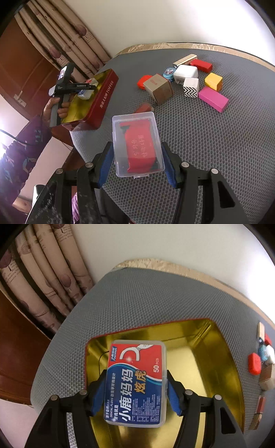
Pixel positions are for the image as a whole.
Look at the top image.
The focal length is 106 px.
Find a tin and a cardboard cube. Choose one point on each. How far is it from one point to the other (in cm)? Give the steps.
Tin: pixel (104, 98), depth ≈ 32.1 cm
Cardboard cube: pixel (159, 88), depth ≈ 19.9 cm
Offset across the image ≈ 14.5 cm
Depth offset = 32.1 - 19.9 = 12.2 cm
Total distance = sqrt(offset across the image^2 + depth offset^2) = sqrt(14.5^2 + 12.2^2) = 18.9 cm
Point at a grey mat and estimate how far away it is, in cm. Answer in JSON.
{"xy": [206, 146], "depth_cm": 14.8}
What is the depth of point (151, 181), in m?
0.16
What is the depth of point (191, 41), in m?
0.35
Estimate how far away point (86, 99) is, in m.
0.32
